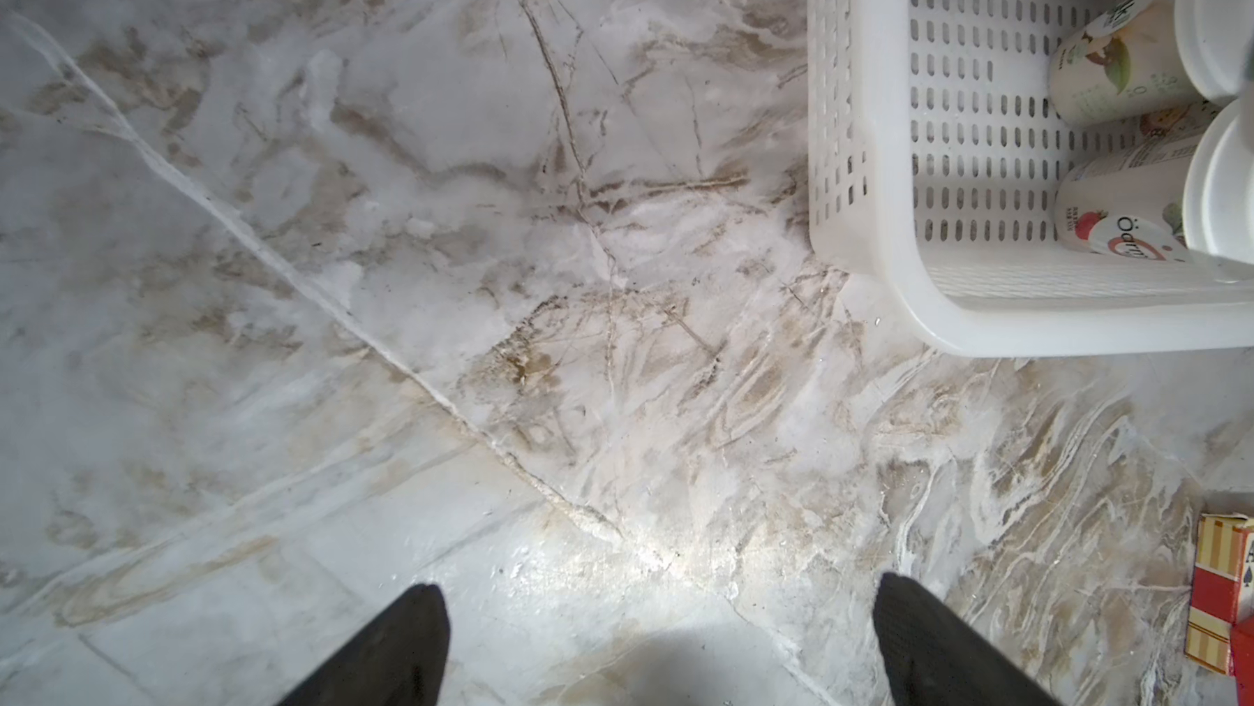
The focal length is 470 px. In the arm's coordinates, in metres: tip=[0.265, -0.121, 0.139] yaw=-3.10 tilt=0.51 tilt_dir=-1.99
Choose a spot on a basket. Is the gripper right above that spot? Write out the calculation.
Basket: at (942, 144)
Spot straight below the gripper: (598, 447)
Error right in the picture: about 0.179 m
Error up in the picture: about 0.142 m
Picture right, in the arm's axes = (cos(yaw), sin(yaw)) = (cos(-3.10), sin(-3.10)) = (-0.999, -0.042)
Picture up, in the arm's axes = (-sin(yaw), cos(yaw)) = (0.042, -0.999)
Move = error right * picture right + error up * picture up = 0.179 * (-0.999, -0.042) + 0.142 * (0.042, -0.999) = (-0.173, -0.149) m
Target = tip + move = (0.265, -0.121) + (-0.173, -0.149) = (0.092, -0.270) m
Distance to move = sqrt((-0.173)^2 + (-0.149)^2) = 0.228 m
Lined up (within 0.02 m)? 0.228 >= 0.02, so no
